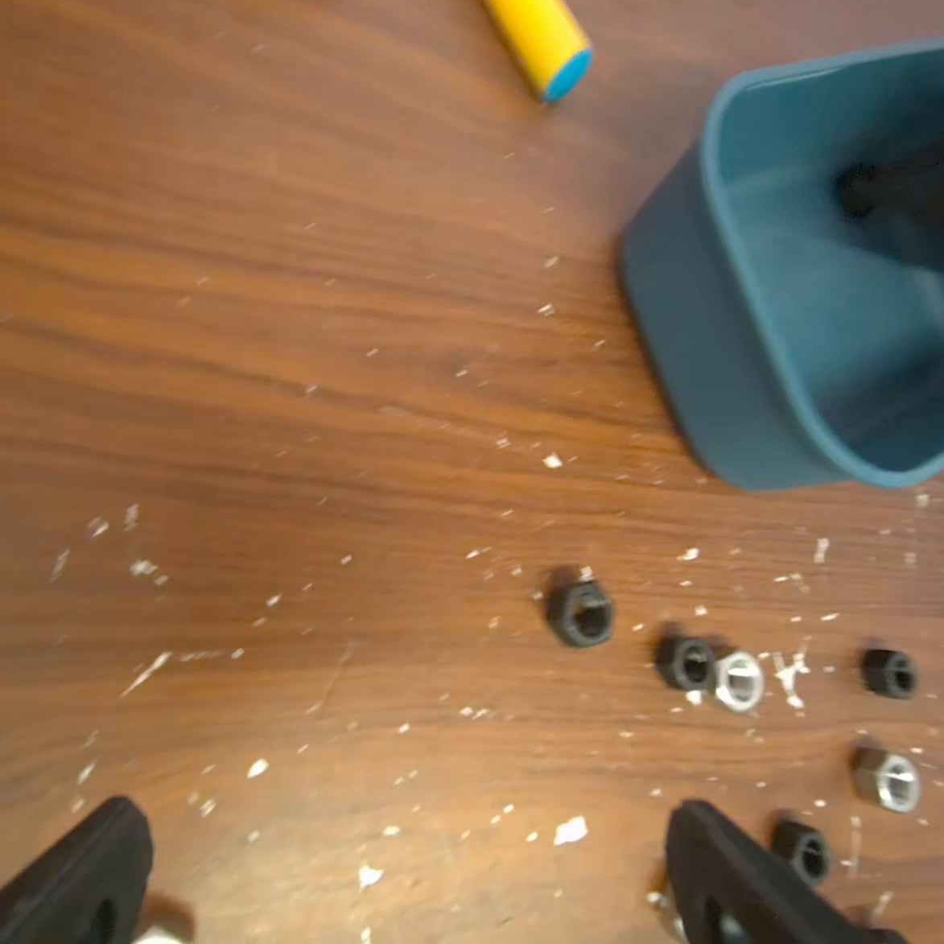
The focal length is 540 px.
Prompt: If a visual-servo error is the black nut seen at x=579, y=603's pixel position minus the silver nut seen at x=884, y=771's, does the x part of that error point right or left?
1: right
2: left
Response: 2

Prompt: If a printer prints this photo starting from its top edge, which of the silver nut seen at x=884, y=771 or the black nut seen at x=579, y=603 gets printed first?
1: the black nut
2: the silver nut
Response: 1

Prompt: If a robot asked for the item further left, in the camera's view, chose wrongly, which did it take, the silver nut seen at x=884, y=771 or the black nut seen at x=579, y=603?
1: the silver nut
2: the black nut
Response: 1

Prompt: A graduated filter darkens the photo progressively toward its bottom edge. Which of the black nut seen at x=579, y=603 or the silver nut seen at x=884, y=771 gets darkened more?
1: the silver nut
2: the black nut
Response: 1

